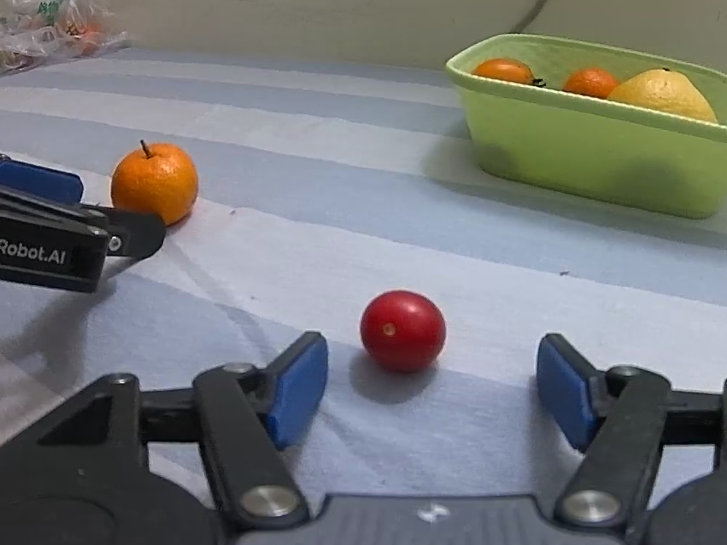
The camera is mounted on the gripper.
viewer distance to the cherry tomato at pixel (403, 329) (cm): 15.0
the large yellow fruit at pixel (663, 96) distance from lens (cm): 24.4
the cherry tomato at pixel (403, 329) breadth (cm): 2.5
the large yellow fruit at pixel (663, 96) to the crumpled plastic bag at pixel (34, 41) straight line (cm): 65.3
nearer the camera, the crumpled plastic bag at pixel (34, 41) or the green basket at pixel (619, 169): green basket
